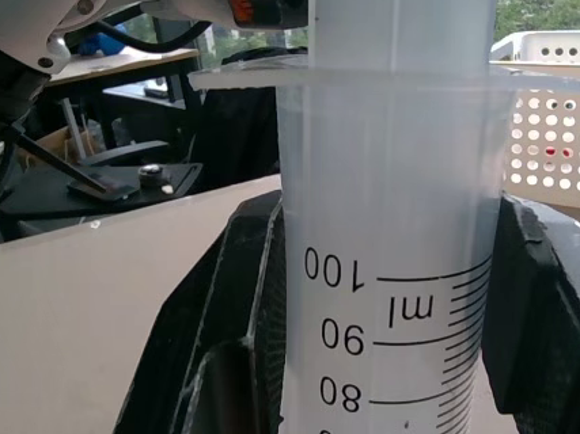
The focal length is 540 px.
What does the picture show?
A large translucent plastic syringe with black volume markings is held upside down between black gripper fingers, with a pale surface, a perforated light-coloured basket and a cluttered room behind it.

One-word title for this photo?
Syringe

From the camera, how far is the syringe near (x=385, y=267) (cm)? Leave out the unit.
7.5

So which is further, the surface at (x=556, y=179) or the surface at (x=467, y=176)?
surface at (x=556, y=179)

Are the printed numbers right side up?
No, they are upside down.

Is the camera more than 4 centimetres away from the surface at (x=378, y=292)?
yes

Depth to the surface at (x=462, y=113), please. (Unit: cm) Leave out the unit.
6.9

